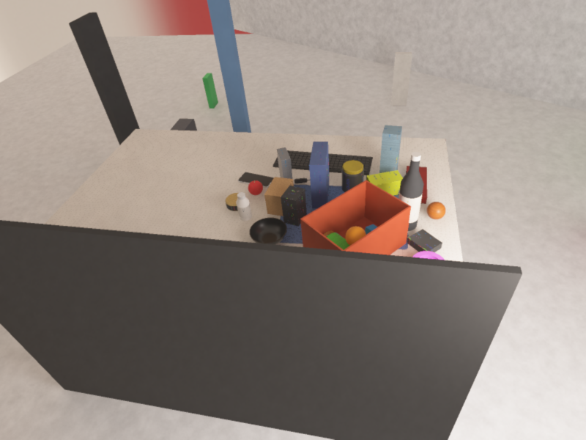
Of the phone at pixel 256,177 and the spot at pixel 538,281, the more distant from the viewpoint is the spot at pixel 538,281.
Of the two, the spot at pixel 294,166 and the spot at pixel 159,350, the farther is the spot at pixel 294,166.
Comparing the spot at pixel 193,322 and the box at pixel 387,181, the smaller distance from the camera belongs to the spot at pixel 193,322.
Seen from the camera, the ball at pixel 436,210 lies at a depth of 1.45 metres.
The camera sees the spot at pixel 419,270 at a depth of 0.88 metres.
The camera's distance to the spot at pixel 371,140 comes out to 1.94 metres.
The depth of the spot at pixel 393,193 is 1.61 metres.
